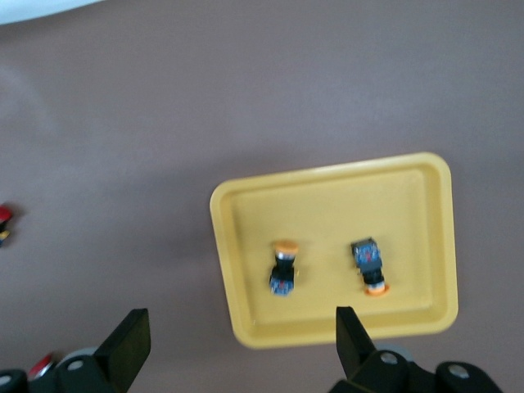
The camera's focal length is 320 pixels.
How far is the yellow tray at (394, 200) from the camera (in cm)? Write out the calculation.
Real span ≈ 33.5 cm
Opposite edges: (222, 272), (453, 238)
Span in the image = √((453 − 222)² + (272 − 238)²) = 233 px
Distance from the camera = focal length × real span ÷ span in the image = 320 × 33.5 ÷ 233 = 46.0 cm
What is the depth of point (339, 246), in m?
0.479
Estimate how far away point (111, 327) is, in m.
0.542
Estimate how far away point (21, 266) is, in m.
0.536
